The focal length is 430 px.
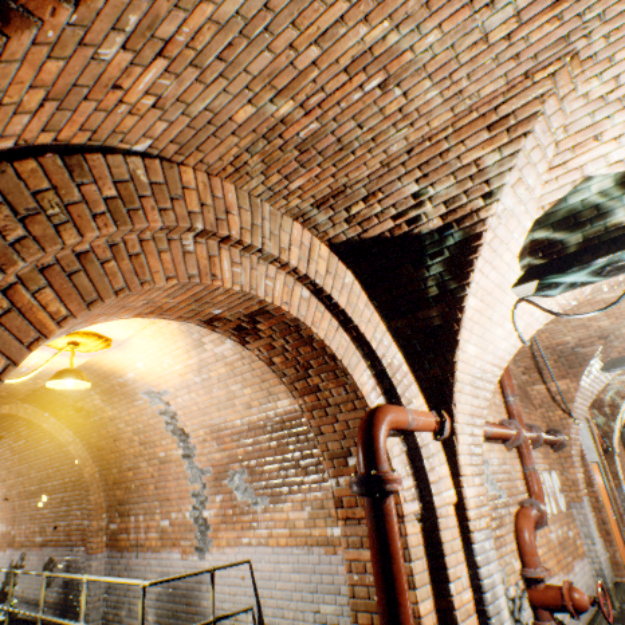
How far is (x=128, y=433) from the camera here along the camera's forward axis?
685cm

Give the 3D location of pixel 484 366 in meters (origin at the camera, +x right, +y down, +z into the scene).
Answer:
(1.72, 0.55, 4.38)

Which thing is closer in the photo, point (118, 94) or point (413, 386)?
point (118, 94)

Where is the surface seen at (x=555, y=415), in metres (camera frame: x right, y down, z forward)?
(4.28, 1.82, 7.73)

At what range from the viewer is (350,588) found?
3.64m

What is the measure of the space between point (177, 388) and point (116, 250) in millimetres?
3868

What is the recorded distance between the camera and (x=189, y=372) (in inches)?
213

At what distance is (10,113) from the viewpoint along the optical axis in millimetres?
1585

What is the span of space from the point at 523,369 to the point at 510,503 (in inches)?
115

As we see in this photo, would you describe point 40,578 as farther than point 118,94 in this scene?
Yes

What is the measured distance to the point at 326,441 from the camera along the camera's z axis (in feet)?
12.9

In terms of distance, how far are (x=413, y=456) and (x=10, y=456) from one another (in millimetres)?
9908

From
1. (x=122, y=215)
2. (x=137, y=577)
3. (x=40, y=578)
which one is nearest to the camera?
(x=122, y=215)

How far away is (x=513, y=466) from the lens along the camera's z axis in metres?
5.85

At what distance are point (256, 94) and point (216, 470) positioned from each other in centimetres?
501

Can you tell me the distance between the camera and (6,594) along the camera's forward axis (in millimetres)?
9660

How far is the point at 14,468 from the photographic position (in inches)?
384

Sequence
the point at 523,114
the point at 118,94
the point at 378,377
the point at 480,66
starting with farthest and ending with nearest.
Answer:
1. the point at 378,377
2. the point at 523,114
3. the point at 480,66
4. the point at 118,94

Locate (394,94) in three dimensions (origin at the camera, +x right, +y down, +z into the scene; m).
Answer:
(0.47, -1.24, 2.51)

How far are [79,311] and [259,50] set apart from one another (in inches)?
58.1

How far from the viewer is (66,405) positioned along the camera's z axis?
23.0 ft

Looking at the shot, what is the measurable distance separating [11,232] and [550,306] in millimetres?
4981

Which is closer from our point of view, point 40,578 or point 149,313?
point 149,313
